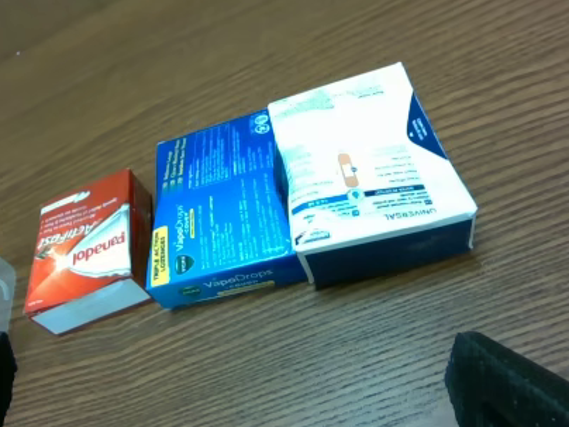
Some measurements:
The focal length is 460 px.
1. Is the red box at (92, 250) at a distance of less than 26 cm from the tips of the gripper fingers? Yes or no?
yes
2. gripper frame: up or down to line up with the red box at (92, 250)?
down
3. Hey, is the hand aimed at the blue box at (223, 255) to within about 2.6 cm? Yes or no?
no
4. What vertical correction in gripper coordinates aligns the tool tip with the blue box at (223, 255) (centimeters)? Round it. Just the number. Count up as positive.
-5
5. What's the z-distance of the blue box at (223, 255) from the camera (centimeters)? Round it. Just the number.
22
